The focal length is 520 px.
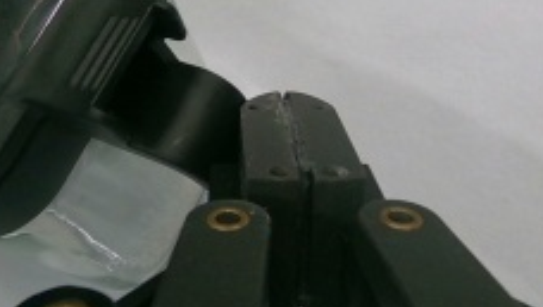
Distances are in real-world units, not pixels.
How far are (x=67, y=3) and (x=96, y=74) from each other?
15mm

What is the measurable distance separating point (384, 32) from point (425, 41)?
0.045 feet

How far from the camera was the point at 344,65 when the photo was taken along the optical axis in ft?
0.571

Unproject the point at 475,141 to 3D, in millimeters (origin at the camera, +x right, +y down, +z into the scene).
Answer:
(60, -4, 156)

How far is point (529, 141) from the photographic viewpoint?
0.500 ft

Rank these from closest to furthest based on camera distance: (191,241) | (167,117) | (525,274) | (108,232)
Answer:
(191,241) < (167,117) < (525,274) < (108,232)

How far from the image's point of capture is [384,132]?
0.163m

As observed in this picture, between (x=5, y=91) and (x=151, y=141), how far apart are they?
1.14 inches

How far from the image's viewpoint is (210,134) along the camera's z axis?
0.311ft

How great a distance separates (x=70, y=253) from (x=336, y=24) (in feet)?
0.390

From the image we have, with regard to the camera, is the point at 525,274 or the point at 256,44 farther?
the point at 256,44

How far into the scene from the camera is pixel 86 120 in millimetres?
96

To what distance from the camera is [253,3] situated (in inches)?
7.53

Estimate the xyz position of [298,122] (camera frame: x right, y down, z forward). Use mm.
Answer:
(5, -6, 98)

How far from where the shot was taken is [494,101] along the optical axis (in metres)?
0.159

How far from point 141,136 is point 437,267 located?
54 mm

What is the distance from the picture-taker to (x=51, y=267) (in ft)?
0.555

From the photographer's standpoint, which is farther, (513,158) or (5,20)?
(513,158)

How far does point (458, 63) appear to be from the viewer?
0.543ft

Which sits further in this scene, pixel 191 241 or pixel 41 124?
pixel 41 124

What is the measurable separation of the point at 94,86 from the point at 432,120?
0.105 metres

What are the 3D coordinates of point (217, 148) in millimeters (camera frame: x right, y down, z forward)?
(-10, -1, 96)

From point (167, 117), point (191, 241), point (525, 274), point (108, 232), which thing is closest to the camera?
point (191, 241)
